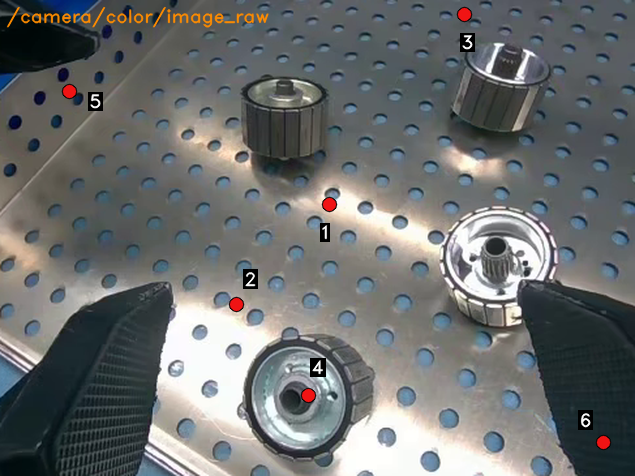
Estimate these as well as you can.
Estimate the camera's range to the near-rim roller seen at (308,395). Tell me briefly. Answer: Looks like 162 millimeters.
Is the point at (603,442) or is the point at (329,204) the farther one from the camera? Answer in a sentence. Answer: The point at (329,204) lies farther out.
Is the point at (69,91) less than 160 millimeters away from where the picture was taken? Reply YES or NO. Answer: NO.
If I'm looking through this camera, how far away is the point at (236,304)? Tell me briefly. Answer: 208 millimeters from the camera.
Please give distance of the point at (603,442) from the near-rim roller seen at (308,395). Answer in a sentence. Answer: It's about 97 millimeters.
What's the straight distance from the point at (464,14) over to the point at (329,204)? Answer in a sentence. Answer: My estimate is 140 millimeters.
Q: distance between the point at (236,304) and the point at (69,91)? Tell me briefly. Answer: 134 millimeters
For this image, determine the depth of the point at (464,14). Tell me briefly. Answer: Estimated at 284 millimeters.
